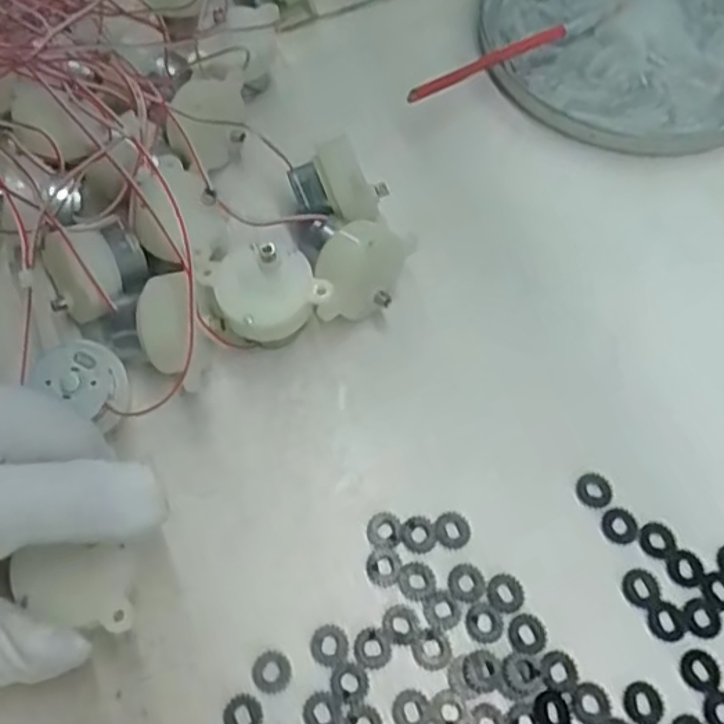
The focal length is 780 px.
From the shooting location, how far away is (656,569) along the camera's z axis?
24.5 centimetres

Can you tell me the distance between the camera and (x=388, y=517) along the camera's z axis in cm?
24.5

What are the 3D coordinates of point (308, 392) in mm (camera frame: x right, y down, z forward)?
(-18, 9, 260)

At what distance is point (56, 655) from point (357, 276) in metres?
0.14

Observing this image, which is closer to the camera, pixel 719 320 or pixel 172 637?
pixel 172 637

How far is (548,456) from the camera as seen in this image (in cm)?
25.4

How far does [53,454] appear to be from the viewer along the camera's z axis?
206mm

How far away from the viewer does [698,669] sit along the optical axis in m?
0.23

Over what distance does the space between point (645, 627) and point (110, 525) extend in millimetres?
153

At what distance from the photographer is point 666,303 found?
0.912 feet

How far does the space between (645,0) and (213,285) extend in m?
0.24

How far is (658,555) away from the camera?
0.25 metres

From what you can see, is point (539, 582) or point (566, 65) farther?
point (566, 65)

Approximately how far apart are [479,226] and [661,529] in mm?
112

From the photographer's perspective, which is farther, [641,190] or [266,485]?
[641,190]

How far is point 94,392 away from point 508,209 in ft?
0.51

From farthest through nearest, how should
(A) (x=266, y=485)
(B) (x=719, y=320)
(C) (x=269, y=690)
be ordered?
(B) (x=719, y=320)
(A) (x=266, y=485)
(C) (x=269, y=690)

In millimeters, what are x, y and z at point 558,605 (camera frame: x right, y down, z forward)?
(56, 69, 239)

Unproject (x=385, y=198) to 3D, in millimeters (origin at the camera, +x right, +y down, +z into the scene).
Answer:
(9, -60, 280)

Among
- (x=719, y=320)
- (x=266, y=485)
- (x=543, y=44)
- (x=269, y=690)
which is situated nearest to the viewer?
(x=269, y=690)

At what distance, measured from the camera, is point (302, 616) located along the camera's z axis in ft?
0.77

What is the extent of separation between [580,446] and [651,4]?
215 millimetres

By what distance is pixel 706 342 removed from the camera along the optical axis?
274 mm
